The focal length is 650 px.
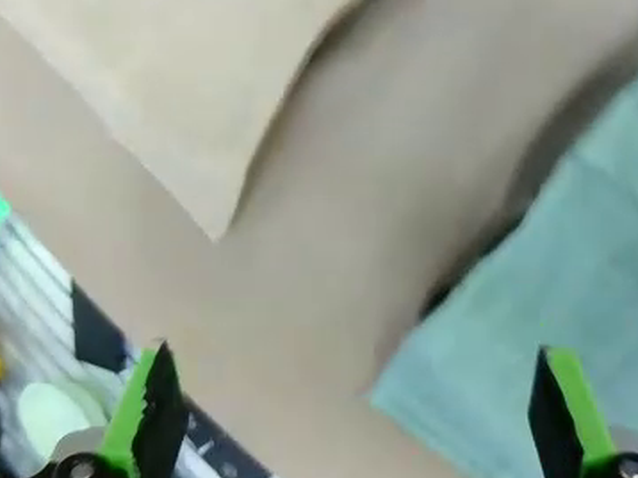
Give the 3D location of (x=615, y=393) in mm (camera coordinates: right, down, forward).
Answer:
(161, 86, 321)

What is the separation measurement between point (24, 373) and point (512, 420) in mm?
608

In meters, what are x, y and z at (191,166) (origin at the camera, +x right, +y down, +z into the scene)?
(-0.077, -0.043, 0.381)

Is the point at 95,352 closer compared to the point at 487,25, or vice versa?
the point at 487,25

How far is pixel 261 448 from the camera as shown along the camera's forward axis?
429 millimetres

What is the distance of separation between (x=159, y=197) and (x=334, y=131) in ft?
0.423

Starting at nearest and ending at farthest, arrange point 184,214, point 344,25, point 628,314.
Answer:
1. point 628,314
2. point 344,25
3. point 184,214

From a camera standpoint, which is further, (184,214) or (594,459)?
(184,214)

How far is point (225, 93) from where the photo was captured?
360 mm

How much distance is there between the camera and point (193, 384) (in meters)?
0.436

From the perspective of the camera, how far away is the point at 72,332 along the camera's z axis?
665 millimetres

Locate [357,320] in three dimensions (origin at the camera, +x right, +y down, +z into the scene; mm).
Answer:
(22, 48, 379)

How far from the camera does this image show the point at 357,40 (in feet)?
1.115

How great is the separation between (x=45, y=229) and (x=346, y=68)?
0.263 meters

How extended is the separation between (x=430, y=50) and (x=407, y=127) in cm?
4.3

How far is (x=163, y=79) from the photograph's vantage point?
37.4cm

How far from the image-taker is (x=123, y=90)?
1.249ft

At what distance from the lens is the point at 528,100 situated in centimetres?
31.4

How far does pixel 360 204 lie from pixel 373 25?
0.099 metres

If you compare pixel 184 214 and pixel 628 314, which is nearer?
pixel 628 314

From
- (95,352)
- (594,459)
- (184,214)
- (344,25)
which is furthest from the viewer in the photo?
(95,352)

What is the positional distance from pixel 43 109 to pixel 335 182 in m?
0.231

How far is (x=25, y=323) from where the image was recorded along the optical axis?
697 millimetres
